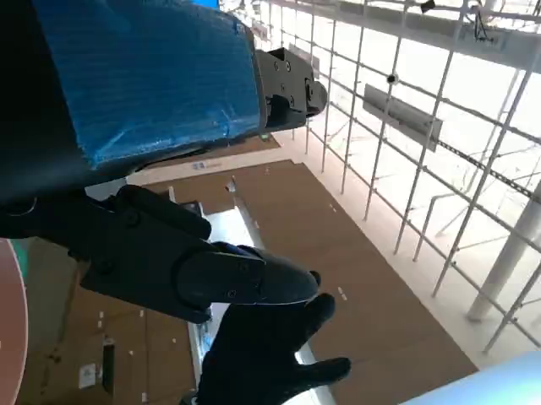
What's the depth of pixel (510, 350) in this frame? 7.0 feet
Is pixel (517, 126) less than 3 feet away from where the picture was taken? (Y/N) N
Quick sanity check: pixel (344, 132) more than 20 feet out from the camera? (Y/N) N
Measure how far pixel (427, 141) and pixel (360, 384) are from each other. 6.5 feet
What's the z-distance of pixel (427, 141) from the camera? 9.2 feet
